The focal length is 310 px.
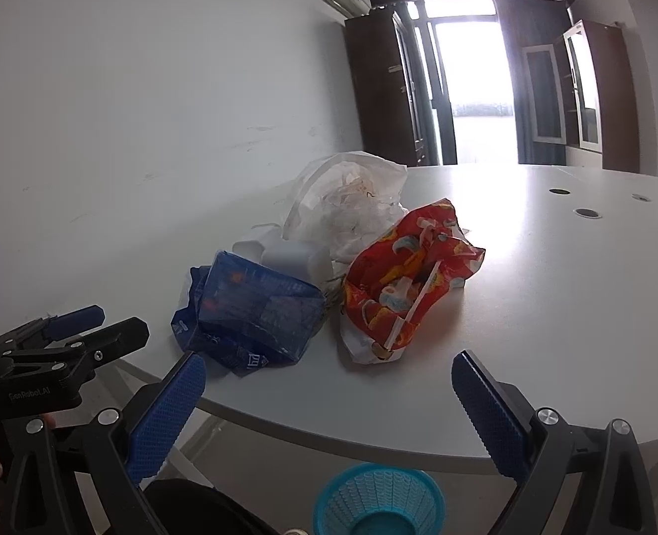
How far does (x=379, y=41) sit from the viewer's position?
196.6 centimetres

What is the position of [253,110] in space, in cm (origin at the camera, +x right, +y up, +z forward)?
(-33.3, 69.0, 119.2)

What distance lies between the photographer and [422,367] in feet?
0.693

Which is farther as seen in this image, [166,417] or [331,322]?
[331,322]

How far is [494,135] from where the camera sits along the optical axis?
2.888m

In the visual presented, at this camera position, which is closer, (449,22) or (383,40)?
(383,40)

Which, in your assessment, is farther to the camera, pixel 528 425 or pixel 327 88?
pixel 327 88

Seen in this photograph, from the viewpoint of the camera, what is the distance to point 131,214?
2.432 ft

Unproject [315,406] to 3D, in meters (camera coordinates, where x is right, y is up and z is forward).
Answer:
(-0.009, -0.095, 0.196)

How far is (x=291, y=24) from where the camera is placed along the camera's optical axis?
1.387 meters

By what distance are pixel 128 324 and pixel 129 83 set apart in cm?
91.1

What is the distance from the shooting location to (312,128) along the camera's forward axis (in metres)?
1.689

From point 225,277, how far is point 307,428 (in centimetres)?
12.5

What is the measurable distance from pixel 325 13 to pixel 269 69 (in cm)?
113.2

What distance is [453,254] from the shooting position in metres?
0.224

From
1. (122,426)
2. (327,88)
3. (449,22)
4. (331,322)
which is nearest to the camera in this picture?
(122,426)

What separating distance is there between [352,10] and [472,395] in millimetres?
3063

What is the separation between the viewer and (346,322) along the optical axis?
260mm

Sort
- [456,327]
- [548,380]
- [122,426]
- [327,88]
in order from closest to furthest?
[122,426]
[548,380]
[456,327]
[327,88]

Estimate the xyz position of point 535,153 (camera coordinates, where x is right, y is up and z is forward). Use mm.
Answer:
(2178, 1202, 2525)

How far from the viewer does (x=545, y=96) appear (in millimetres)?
2148

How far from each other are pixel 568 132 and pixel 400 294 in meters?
3.143

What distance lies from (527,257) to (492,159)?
3372 millimetres
